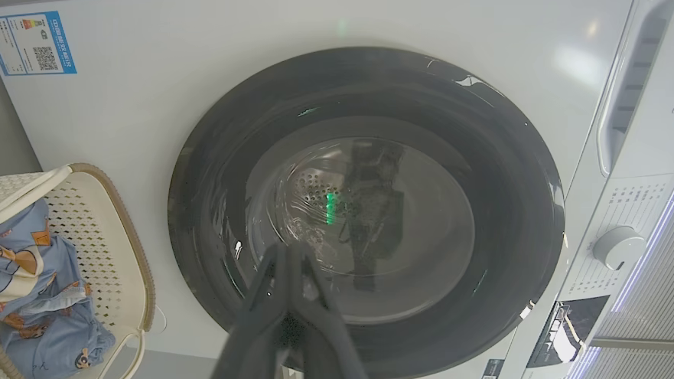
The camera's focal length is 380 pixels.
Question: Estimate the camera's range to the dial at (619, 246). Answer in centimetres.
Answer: 45.6 cm.

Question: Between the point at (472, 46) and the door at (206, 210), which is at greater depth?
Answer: The door at (206, 210).

